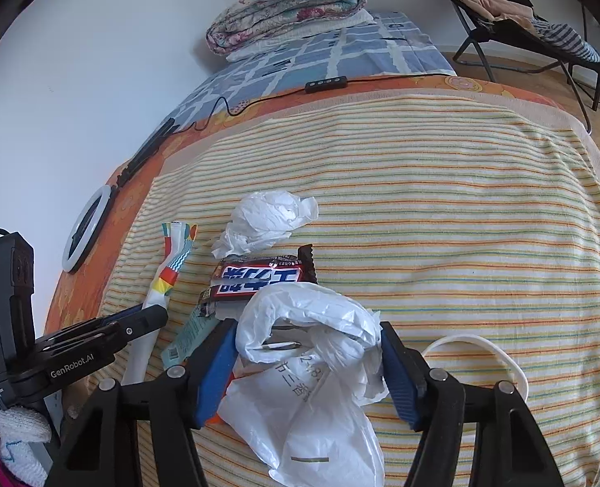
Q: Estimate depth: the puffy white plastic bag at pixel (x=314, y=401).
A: Around 3.9 in.
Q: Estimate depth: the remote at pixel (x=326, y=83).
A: Around 13.4 in.
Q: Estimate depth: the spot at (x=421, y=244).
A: Around 5.9 in.
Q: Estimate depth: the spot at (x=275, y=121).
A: Around 11.2 in.
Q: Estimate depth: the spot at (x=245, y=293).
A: Around 6.2 in.
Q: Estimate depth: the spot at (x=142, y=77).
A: Around 28.1 in.
